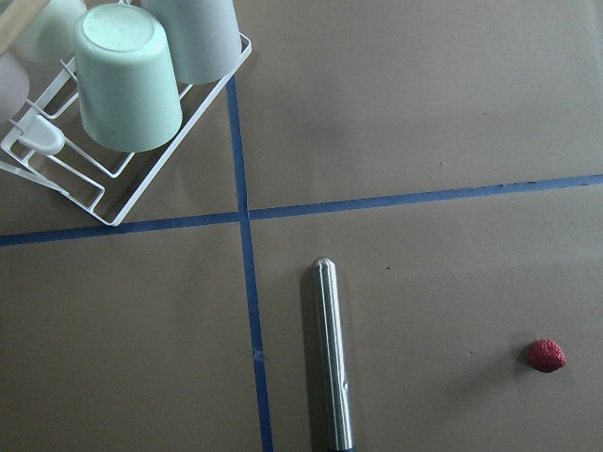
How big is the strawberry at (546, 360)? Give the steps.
True size ≈ 3.0 cm
Endpoints: (546, 339), (546, 372)
Size in the image = 372 − 339 = 33 px
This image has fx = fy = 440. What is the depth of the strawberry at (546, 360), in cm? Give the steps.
Depth = focal length × true size / size in the image = 440 × 3.0 / 33 = 40.0 cm
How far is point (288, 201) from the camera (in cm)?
43.2
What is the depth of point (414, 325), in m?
0.427
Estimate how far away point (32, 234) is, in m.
0.413
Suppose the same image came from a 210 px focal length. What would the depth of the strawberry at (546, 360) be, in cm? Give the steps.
Depth = focal length × true size / size in the image = 210 × 3.0 / 33 = 19.1 cm
